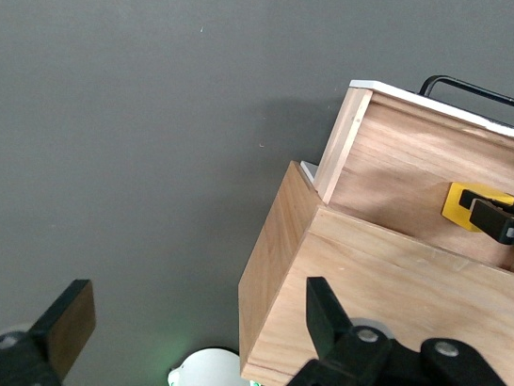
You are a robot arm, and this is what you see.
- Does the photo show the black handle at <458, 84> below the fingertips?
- no
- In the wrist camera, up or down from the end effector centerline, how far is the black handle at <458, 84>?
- up: 133 mm
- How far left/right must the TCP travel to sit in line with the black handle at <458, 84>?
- right: 288 mm
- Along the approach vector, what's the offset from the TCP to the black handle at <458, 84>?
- 277 mm
